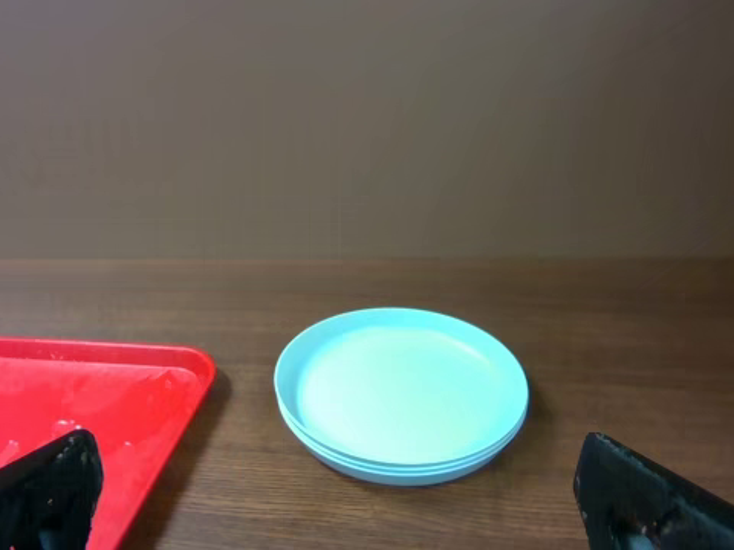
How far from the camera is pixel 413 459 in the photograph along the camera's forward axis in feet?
1.049

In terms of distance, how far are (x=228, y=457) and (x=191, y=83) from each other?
0.420 m

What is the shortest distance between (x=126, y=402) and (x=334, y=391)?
0.165 m

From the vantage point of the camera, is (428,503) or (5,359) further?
(5,359)

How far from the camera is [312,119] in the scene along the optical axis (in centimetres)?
55.9

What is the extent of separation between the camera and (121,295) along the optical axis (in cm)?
54.9

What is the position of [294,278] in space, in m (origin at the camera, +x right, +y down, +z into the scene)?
(-0.085, 0.004, 0.573)

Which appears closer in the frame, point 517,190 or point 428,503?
point 428,503

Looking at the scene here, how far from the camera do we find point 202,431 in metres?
0.353

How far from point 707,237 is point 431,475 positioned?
480 mm

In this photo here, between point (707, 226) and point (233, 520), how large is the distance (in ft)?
1.908

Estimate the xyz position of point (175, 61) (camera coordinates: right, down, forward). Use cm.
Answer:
(-21.6, -24.0, 54.2)

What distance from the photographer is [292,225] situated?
61.5 centimetres

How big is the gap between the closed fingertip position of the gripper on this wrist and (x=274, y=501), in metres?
0.235

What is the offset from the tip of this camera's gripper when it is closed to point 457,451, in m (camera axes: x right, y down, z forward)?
(0.064, 0.080, 0.231)

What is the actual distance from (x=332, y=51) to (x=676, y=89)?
0.358m

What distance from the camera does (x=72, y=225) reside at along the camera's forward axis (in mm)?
637

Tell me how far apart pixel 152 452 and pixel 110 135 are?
417 mm

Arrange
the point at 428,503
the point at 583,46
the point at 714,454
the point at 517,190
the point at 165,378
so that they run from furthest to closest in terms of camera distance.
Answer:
the point at 517,190, the point at 583,46, the point at 165,378, the point at 714,454, the point at 428,503

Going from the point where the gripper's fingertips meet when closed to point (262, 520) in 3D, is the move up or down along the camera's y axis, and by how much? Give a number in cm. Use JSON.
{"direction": "down", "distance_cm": 11.0}

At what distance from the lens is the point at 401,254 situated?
2.032 feet

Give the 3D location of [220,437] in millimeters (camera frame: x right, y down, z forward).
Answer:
(-105, 116, 348)

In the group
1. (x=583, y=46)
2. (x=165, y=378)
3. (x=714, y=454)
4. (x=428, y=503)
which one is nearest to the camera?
(x=428, y=503)

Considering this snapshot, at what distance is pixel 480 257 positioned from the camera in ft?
2.007

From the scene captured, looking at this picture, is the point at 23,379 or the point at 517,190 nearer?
the point at 23,379

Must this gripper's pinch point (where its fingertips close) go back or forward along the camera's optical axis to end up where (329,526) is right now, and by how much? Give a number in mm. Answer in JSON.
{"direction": "forward", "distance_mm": 189}

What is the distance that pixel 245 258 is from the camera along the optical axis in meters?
0.635
